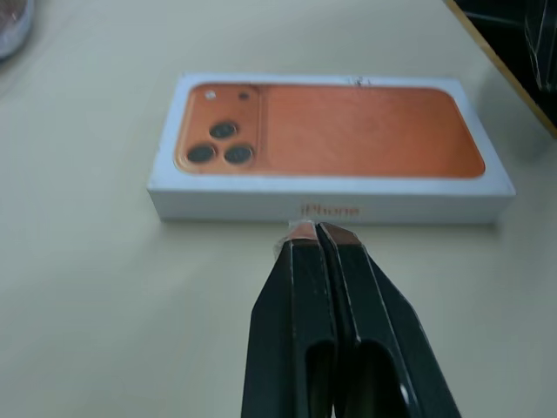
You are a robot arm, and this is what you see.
### camera to the box wall at pixel (332, 209) distance pls
Answer in cm. Format: JSON
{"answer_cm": 16.2}

### Determine whether the point at (290, 302) is positioned at a distance of less than 10 cm from the camera. Format: JSON
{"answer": true}

### How far back from the lens is the point at (372, 275) (cm)? Format: JSON
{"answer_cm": 6.8}

### Camera distance of the point at (218, 178) (cm)? Format: JSON
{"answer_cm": 15.7}

### What's the length of the vector from the box wall at pixel (332, 209) to the point at (444, 128) (cm)? Format: JSON
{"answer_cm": 7.9}

### The point at (218, 178) is how far from the point at (378, 117) (cm)? Format: JSON
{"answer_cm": 9.2}

### How much is the distance from the point at (302, 250) to the point at (290, 302) (cm)? Format: JSON
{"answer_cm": 1.4}

